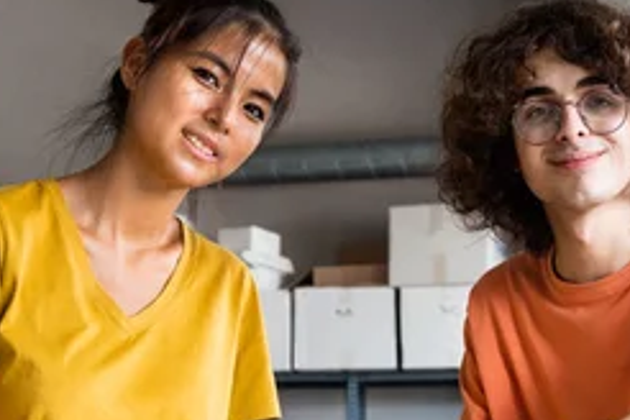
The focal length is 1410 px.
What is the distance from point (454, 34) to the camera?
19.1 feet

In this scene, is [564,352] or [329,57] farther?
[329,57]

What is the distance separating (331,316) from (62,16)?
75.8 inches

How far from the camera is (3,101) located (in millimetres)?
5987

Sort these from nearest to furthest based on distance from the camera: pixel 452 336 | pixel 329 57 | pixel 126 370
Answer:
pixel 126 370
pixel 452 336
pixel 329 57

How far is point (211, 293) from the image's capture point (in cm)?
156

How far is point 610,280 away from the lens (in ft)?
5.12

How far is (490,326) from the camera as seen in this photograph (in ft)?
5.38

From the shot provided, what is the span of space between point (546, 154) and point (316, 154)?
13.1 feet

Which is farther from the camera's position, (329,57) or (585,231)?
(329,57)

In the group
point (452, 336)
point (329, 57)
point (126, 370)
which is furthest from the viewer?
point (329, 57)

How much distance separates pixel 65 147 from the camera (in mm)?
5726

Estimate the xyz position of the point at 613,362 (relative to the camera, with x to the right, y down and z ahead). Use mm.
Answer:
(329, 169, 1531)

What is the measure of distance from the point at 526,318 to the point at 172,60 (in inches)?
19.5

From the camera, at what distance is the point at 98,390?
1.43m

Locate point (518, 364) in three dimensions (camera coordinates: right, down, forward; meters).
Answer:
(0.23, 0.18, 1.59)

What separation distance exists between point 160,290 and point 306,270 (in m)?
4.12

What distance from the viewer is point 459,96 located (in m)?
1.83

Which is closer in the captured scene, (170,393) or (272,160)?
(170,393)

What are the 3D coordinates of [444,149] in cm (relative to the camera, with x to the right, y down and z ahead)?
(17, -8, 190)

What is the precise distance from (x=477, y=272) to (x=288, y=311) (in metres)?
0.68

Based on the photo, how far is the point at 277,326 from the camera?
4993 millimetres

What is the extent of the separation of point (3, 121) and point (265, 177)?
1158mm
